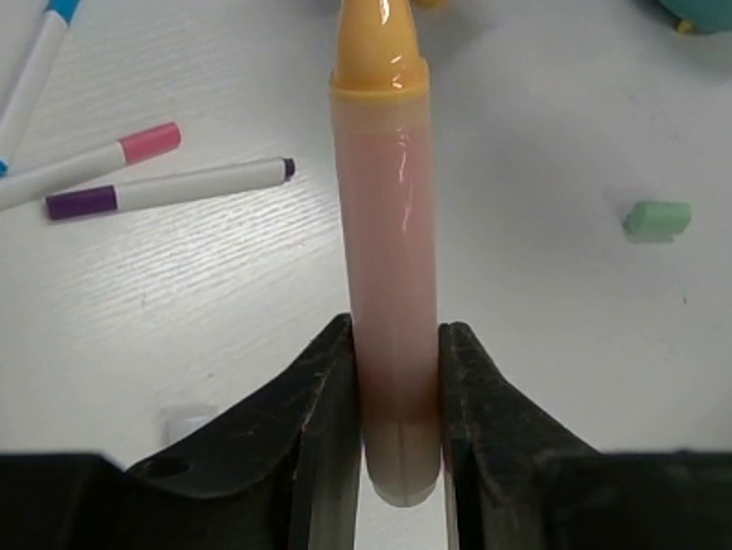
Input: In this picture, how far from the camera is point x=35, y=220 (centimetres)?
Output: about 34.9 cm
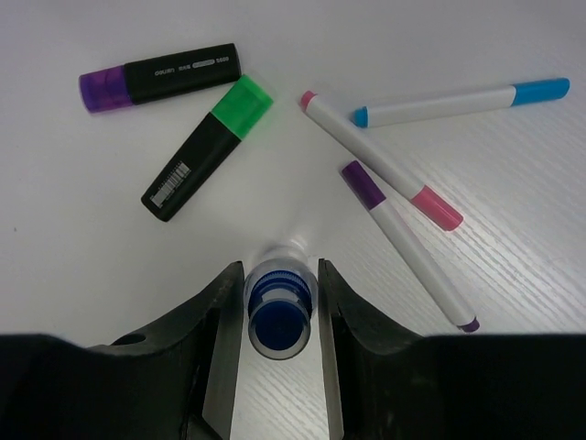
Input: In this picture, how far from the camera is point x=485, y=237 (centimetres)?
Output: about 21.5 cm
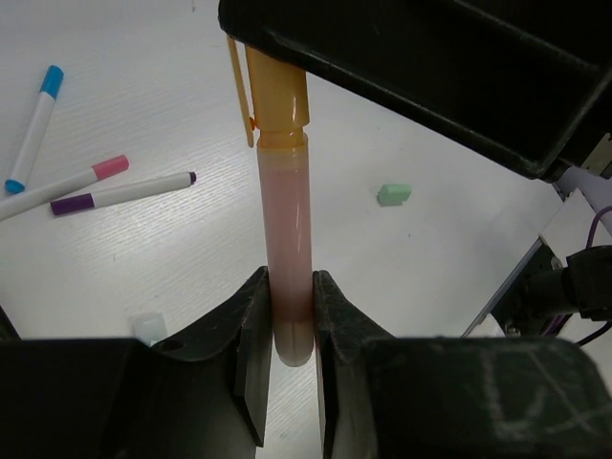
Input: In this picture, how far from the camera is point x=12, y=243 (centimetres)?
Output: about 28.2 cm
